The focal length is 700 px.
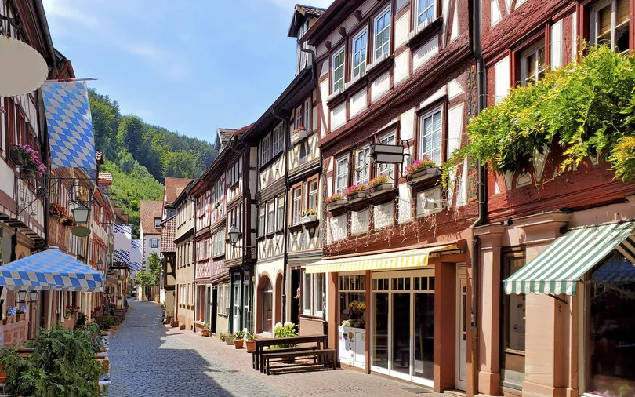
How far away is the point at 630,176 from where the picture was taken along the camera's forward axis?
7495mm

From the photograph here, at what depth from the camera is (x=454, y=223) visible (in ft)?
41.4

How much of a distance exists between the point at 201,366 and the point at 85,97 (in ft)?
25.0

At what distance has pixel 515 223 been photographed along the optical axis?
35.4 ft

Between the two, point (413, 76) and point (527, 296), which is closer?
point (527, 296)

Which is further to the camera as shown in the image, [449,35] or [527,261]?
[449,35]

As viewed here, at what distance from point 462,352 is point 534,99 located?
5510 mm

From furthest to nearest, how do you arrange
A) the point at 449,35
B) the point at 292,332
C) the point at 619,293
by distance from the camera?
1. the point at 292,332
2. the point at 449,35
3. the point at 619,293

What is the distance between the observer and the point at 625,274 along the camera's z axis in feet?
28.9

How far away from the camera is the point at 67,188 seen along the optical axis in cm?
2687

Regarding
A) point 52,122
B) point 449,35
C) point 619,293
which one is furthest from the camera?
point 52,122

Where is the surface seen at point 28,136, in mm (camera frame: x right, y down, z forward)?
(-7583, -1616, 18189)

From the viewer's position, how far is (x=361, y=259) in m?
15.5

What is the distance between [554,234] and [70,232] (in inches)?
871

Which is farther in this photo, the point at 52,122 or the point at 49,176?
the point at 49,176

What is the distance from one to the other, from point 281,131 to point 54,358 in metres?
16.4

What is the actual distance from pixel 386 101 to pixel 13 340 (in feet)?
35.9

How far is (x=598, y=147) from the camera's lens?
26.0ft

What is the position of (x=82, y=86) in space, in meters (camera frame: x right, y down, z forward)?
(-5.28, -2.51, 15.63)

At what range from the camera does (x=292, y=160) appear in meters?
22.7

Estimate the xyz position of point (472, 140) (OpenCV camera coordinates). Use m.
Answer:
(2.33, -0.88, 10.62)

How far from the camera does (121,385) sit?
14182 millimetres

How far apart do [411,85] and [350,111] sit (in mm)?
3548
